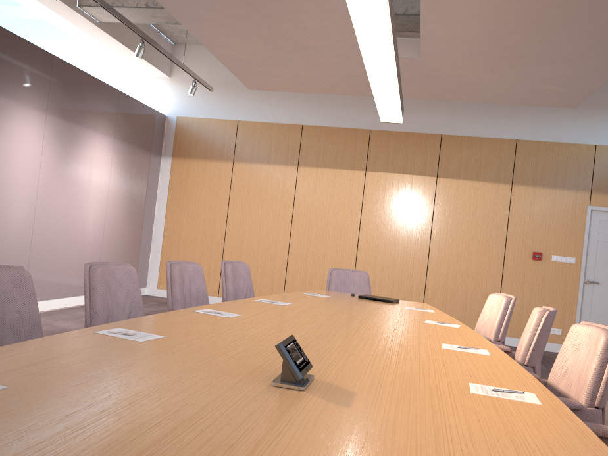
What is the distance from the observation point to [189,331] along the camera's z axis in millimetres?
2607

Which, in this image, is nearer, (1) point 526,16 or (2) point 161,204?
(1) point 526,16

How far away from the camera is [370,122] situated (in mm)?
9148

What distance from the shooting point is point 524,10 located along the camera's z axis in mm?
4387

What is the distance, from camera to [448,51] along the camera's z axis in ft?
17.8

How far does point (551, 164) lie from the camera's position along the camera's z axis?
861cm

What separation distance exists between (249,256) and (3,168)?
4158mm

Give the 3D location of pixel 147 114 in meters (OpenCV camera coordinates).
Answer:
(-2.47, -1.79, 9.17)

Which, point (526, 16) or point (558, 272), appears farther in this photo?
point (558, 272)

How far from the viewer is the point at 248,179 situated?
948cm

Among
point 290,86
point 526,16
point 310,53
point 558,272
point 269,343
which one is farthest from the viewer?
point 558,272

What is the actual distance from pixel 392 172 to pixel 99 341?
7293 millimetres

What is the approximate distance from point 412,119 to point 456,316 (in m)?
3.07

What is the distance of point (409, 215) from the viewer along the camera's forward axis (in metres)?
8.96

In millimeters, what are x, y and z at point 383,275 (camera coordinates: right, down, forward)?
(1228, 729, 8996)

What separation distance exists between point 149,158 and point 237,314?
21.8ft

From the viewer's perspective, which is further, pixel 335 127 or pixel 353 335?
pixel 335 127

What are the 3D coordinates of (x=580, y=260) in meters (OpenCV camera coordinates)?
(3.98, 0.46, 8.47)

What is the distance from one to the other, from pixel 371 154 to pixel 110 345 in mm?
7352

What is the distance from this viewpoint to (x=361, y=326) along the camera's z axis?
134 inches

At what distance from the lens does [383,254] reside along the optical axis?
9.02 m

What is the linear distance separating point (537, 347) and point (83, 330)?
8.76ft

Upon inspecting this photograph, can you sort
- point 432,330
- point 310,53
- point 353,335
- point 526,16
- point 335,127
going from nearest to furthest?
1. point 353,335
2. point 432,330
3. point 526,16
4. point 310,53
5. point 335,127
